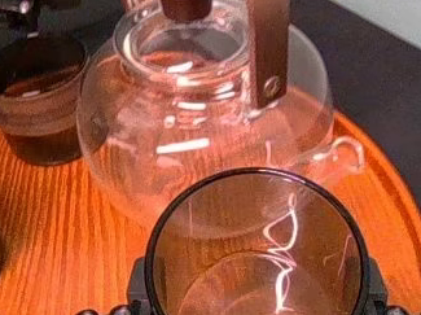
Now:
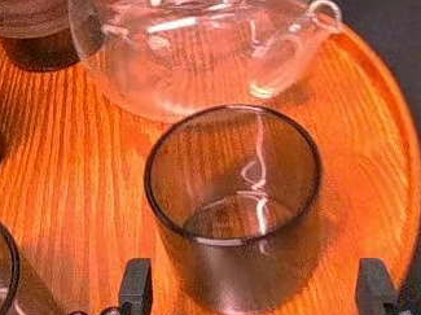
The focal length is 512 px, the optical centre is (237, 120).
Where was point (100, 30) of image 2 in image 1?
[107, 142]
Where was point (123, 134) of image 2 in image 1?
[130, 244]
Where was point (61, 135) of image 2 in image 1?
[64, 243]
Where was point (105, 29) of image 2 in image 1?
[113, 142]
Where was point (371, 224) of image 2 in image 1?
out of view
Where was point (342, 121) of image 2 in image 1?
hidden
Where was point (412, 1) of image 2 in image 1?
out of view
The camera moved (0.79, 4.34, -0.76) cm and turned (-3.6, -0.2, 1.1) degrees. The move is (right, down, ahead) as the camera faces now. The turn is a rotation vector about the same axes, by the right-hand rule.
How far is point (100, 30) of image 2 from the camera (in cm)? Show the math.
In image 1: (107, 142)
Lens distortion: small
Corrected for the turn = (107, 142) rotated by (3.6, 0.2, -1.1) degrees = (109, 112)
Parallax in y = 112 - 30 = 82 px
Pixels from centre = 112 - 120 = -8 px
Depth = (focal length * move down - pixels from centre * move ahead) / parallax = (512 * 4.34 - (-8) * (-0.76)) / 82 = (2222.08 - 6.08) / 82 = 2216 / 82 = 27.0 cm
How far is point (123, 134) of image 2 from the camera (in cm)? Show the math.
In image 1: (130, 244)
Lens distortion: small
Corrected for the turn = (130, 244) rotated by (3.6, 0.2, -1.1) degrees = (135, 212)
Parallax in y = 212 - 134 = 78 px
Pixels from centre = 212 - 120 = 92 px
Depth = (focal length * move down - pixels from centre * move ahead) / parallax = (512 * 4.34 - 92 * (-0.76)) / 78 = (2222.08 - (-69.92)) / 78 = 2292 / 78 = 29.4 cm
